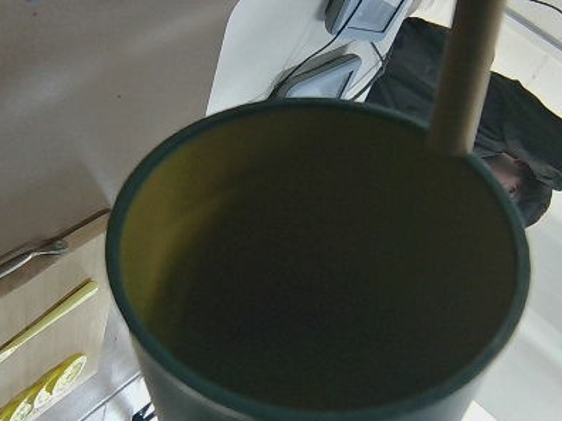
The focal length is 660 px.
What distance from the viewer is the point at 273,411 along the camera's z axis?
97 mm

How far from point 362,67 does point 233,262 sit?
1126 mm

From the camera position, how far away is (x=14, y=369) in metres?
0.653

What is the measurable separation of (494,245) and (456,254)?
0.012 meters

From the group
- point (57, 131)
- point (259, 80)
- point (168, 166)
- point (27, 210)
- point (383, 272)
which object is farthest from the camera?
point (259, 80)

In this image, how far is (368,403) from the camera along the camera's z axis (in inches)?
6.98

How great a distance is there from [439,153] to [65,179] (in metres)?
0.437

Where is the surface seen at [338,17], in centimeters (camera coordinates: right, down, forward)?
(8.1, -27.3, 94.1)

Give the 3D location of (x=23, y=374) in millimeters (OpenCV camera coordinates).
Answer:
(-269, 172, 677)

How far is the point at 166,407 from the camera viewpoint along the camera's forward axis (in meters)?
0.113

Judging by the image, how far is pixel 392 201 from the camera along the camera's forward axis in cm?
15.3

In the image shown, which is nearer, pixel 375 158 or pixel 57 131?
pixel 375 158

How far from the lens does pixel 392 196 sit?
15.2 cm

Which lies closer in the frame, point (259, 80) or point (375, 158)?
point (375, 158)

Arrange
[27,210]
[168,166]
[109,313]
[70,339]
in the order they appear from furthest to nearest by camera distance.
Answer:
1. [109,313]
2. [70,339]
3. [27,210]
4. [168,166]

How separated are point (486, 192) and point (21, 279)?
0.497 metres

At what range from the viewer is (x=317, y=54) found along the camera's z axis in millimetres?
1035

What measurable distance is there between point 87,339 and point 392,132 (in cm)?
67.4

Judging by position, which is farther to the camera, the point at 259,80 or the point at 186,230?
the point at 259,80

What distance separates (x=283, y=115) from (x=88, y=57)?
34.1 cm

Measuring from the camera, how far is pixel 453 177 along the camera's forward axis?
141 millimetres

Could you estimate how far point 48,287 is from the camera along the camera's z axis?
1.937 feet

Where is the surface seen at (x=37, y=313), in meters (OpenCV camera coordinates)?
(-0.227, 0.097, 0.608)
